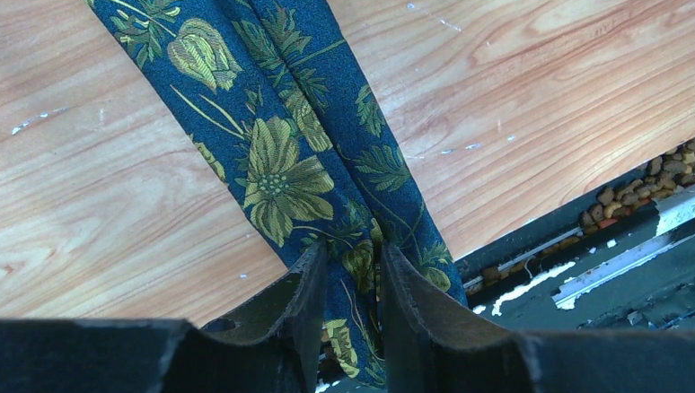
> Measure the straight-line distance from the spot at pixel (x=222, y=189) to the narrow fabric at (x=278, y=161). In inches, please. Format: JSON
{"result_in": 0.9}
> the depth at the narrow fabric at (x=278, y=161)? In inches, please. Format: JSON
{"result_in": 5.3}
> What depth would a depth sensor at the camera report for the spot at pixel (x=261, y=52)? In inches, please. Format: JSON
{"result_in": 5.0}
